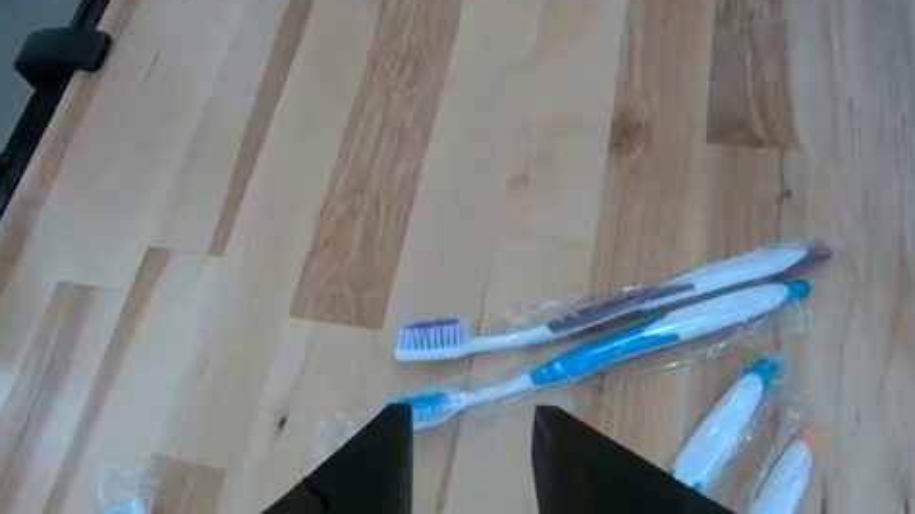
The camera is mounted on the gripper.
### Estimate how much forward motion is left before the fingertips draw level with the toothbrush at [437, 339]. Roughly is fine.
0.15 m

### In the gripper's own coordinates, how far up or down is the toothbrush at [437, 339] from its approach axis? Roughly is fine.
0.04 m down

